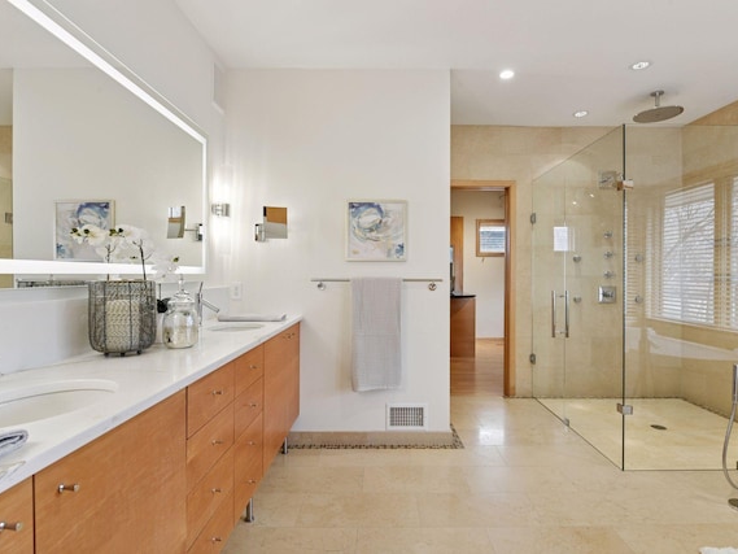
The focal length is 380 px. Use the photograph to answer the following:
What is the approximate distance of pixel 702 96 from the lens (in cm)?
287

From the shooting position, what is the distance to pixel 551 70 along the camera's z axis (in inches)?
102

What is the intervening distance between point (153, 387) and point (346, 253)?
67.3 inches

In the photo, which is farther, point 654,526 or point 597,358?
point 597,358

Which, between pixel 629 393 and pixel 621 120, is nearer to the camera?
pixel 629 393

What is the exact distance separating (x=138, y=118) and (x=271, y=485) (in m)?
1.93

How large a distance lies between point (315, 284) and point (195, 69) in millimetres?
1460

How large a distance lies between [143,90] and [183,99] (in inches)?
15.1

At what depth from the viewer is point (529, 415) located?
3.08 m

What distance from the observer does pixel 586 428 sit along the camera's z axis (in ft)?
8.92

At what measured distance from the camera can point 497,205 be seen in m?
6.33

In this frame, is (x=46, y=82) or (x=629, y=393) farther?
(x=629, y=393)

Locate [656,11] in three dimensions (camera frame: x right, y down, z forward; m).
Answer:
(1.53, -1.41, 1.96)

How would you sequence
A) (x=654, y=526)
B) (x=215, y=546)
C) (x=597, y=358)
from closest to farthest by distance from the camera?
(x=215, y=546)
(x=654, y=526)
(x=597, y=358)

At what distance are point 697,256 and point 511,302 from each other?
55.8 inches

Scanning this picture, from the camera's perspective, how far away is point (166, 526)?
1.01 meters

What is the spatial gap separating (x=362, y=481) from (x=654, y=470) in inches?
68.2

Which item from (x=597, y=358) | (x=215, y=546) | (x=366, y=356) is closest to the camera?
(x=215, y=546)

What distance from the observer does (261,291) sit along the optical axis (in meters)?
2.64

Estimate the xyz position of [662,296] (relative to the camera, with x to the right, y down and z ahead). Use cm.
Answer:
(225, 15, 284)

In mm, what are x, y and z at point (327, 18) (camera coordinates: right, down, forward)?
(-224, -1416, 2110)

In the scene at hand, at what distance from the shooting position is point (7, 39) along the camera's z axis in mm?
1176

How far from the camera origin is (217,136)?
257cm
